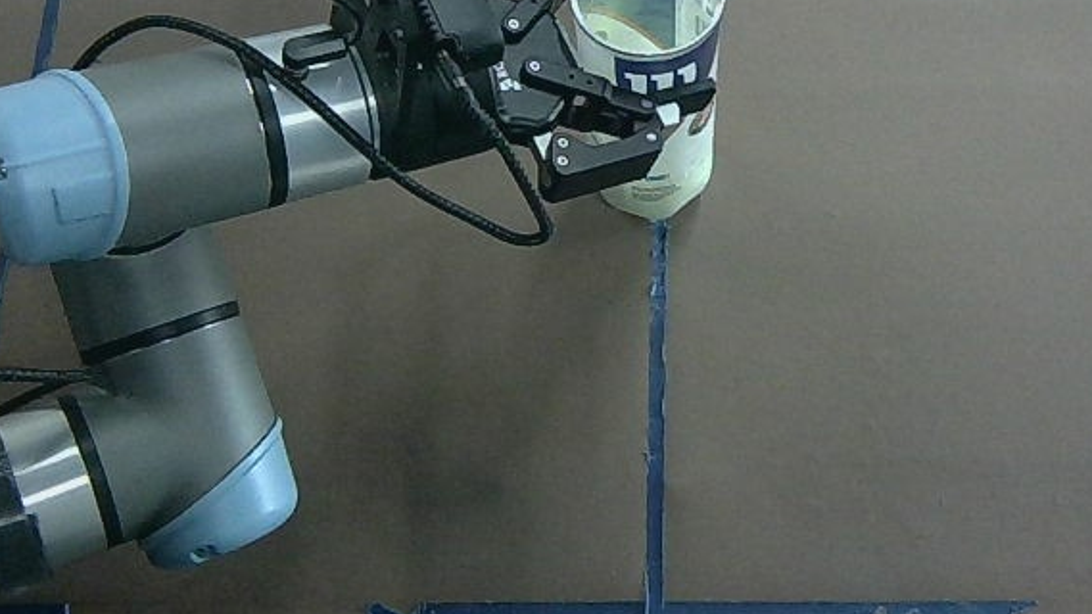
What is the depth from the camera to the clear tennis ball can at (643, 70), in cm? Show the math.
Opposite edges: (574, 70), (712, 70)
Physical size ≈ 6.9 cm
Size in pixels = 712 − 574 = 138 px
Focal length ≈ 1340 px
Depth = focal length × physical size ÷ size in pixels = 1340 × 6.9 ÷ 138 = 67.0 cm
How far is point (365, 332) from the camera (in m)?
0.81
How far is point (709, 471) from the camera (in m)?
0.79
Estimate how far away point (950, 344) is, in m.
0.81
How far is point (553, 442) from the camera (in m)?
0.79
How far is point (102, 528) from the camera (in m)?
0.60
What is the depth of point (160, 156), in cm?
53.9
